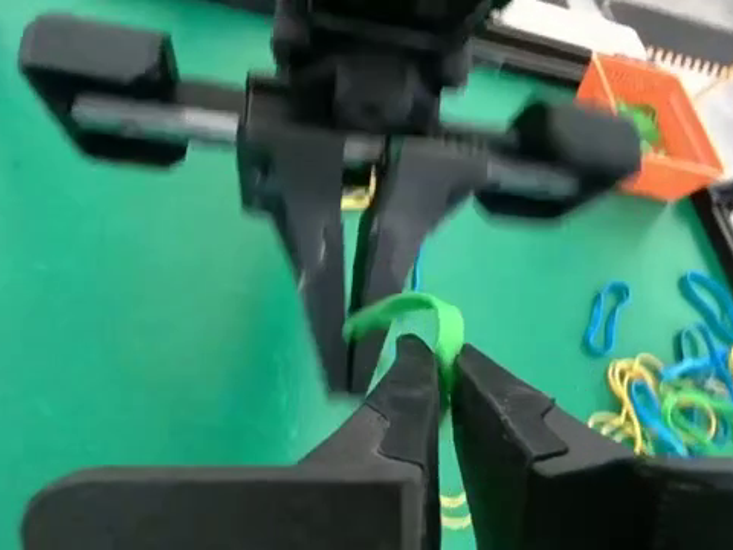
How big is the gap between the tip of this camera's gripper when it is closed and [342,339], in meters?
0.044

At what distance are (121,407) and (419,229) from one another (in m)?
0.207

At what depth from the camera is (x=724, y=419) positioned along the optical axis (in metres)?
0.345

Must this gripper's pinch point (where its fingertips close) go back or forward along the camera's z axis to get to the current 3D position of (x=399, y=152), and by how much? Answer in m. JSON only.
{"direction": "forward", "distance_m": 0.036}

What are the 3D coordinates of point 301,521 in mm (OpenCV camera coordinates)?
(-5, 17, 35)

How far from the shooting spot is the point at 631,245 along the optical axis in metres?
0.440

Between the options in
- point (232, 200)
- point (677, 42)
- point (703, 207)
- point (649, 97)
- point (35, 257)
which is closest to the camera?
point (35, 257)

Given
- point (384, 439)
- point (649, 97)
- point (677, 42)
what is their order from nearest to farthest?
point (384, 439), point (649, 97), point (677, 42)

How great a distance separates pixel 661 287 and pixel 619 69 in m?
0.249

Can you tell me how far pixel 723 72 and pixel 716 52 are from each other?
0.521ft

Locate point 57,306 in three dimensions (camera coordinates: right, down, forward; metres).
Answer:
(-0.176, 0.018, 0.290)

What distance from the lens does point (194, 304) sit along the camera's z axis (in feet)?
1.017

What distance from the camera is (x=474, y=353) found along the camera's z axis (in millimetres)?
99

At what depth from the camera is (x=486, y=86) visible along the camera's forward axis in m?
0.511

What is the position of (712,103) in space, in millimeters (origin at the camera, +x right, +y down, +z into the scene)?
(1820, -906, 2481)

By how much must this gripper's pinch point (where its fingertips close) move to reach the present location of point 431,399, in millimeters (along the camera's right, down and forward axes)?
(-7, 0, -32)

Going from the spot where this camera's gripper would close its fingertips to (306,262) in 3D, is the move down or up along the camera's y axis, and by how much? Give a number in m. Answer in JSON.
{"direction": "up", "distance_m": 0.023}

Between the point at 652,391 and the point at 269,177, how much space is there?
1.058 feet

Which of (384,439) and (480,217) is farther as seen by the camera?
(480,217)

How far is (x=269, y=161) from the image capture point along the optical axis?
0.471 feet

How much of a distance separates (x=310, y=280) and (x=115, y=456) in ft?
0.602

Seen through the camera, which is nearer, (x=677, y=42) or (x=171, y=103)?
(x=171, y=103)

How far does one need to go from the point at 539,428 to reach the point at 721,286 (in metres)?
0.484

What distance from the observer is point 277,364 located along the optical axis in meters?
0.303

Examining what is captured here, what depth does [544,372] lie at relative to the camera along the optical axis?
1.132ft

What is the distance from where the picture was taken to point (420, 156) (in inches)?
5.72

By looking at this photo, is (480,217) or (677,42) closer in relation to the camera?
(480,217)
